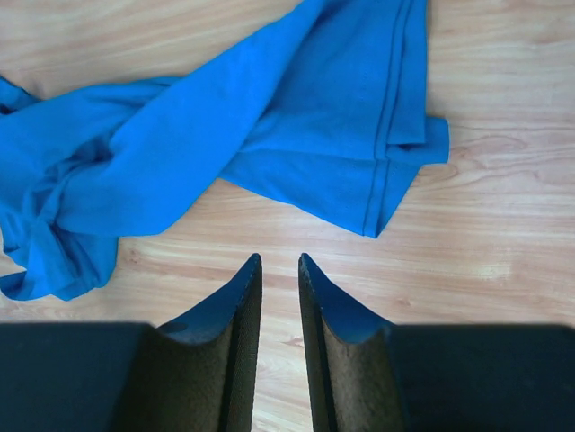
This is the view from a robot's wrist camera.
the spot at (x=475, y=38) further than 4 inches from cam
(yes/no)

yes

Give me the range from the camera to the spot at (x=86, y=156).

The camera is 12 inches from the spot at (x=86, y=156).

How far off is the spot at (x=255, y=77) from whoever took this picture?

That's 9 inches.

